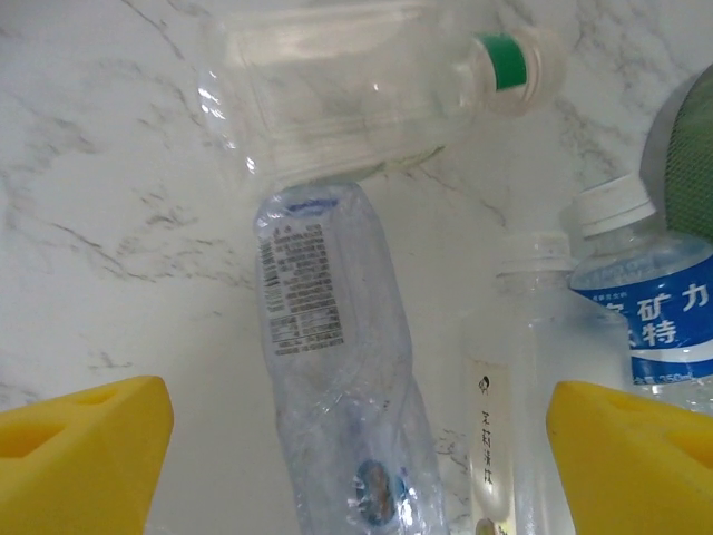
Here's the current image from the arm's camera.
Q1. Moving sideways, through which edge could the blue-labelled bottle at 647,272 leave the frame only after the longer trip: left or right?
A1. Left.

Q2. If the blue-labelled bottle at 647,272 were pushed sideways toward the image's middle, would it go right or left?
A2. Left.

